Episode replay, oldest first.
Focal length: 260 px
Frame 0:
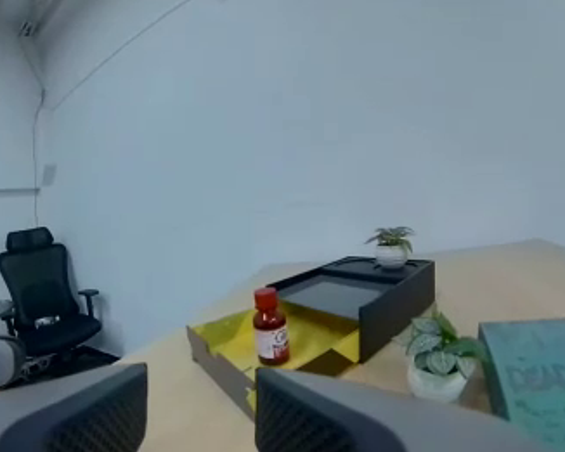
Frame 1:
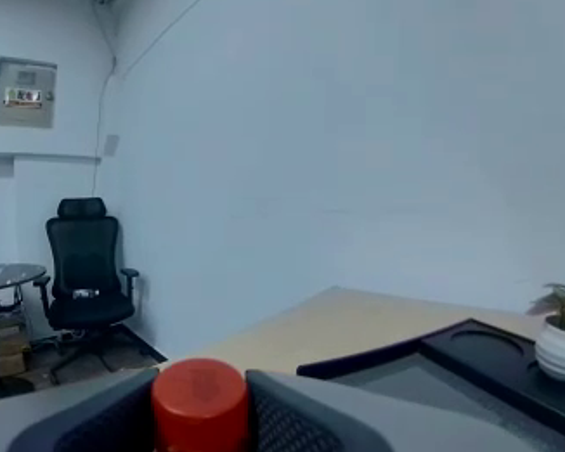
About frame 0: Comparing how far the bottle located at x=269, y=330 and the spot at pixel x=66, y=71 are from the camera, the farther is the spot at pixel x=66, y=71.
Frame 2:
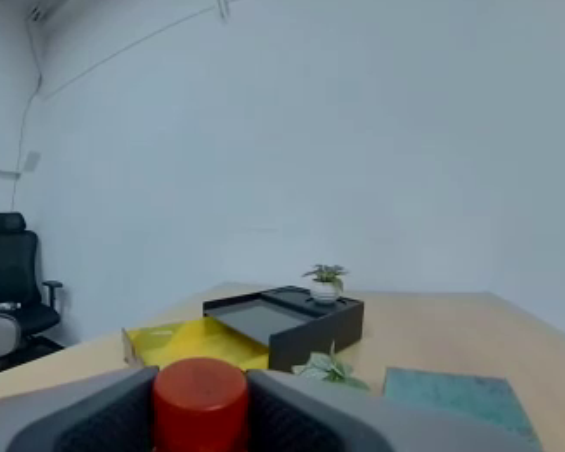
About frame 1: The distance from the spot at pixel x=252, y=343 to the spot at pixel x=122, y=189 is 171 centimetres.
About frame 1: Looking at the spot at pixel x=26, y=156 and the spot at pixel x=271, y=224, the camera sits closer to the spot at pixel x=271, y=224.
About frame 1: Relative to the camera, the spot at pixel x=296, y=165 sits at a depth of 89 centimetres.
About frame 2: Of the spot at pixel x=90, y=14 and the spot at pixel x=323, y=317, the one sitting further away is the spot at pixel x=90, y=14.
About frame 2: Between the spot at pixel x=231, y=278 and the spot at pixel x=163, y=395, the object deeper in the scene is the spot at pixel x=231, y=278.
